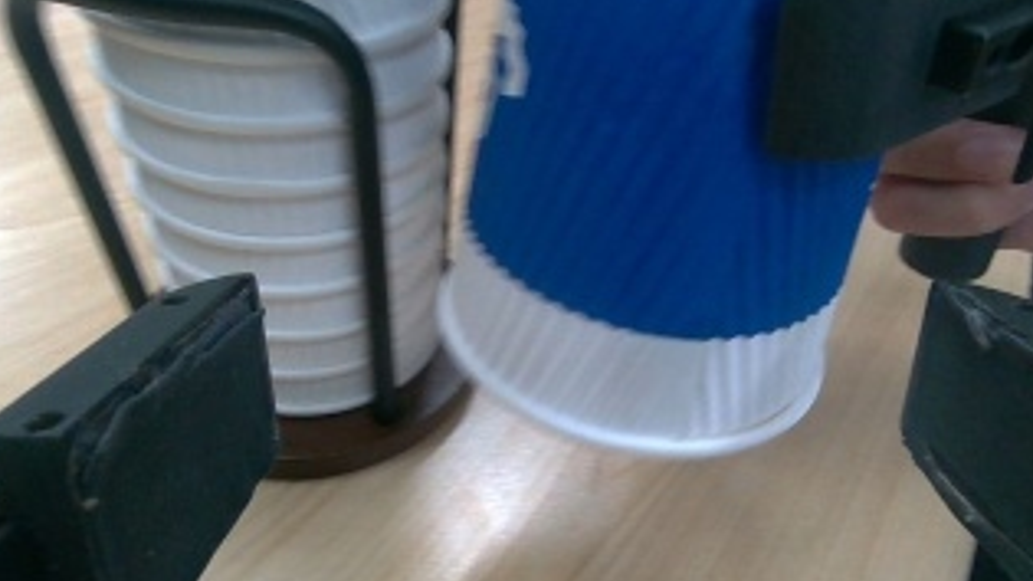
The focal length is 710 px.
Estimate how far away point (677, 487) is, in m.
0.21
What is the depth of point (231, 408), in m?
0.08
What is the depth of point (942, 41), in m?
0.08
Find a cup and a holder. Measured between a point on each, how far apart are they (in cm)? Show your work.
Cup: pixel (637, 300), depth: about 10.2 cm
Holder: pixel (332, 444), depth: about 19.7 cm
Offset in the image plane: about 8.1 cm
Depth offset = 19.7 - 10.2 = 9.5 cm
Straight-line distance = sqrt(offset in the image plane^2 + depth offset^2) = sqrt(8.1^2 + 9.5^2) = 12.5 cm
